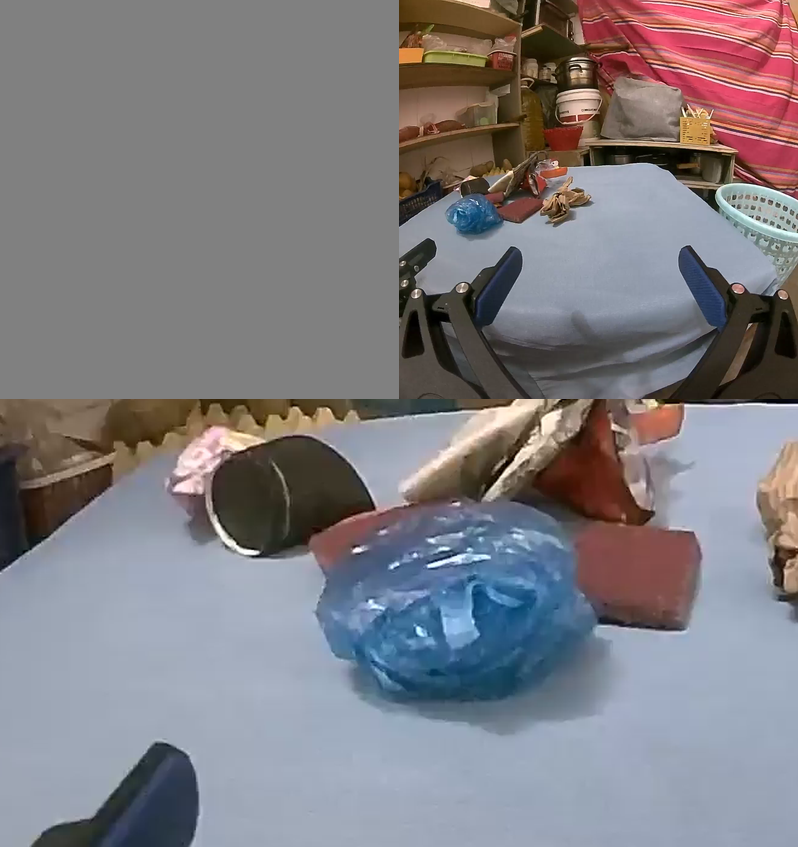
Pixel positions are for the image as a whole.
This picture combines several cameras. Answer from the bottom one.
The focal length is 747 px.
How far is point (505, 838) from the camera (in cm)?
18.6
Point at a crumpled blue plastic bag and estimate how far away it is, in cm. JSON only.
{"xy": [454, 609], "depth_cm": 21.6}
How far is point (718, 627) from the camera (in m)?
0.28
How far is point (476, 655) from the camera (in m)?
0.22
